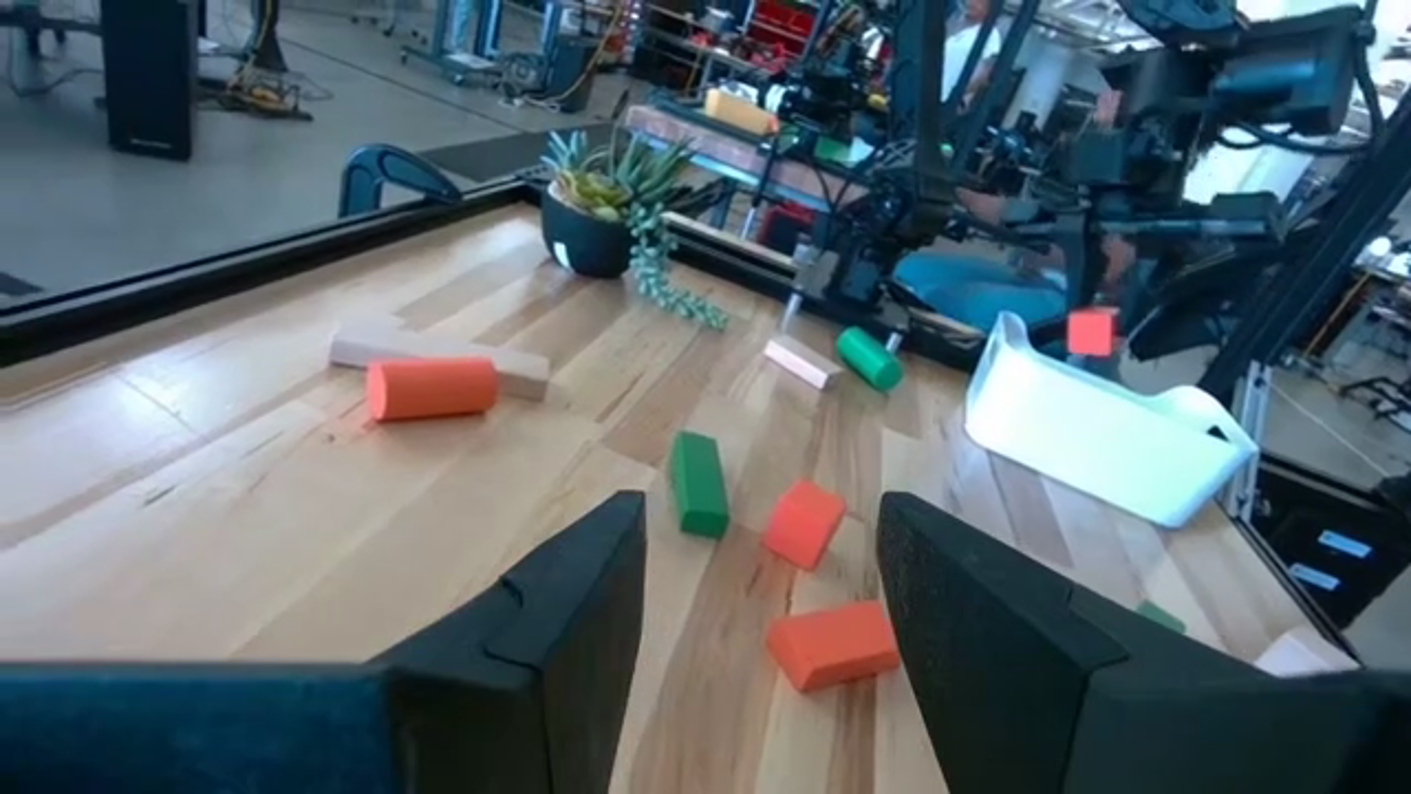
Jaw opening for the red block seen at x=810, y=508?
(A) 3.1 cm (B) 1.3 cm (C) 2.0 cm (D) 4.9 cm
A

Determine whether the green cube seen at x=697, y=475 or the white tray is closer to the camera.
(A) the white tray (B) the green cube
B

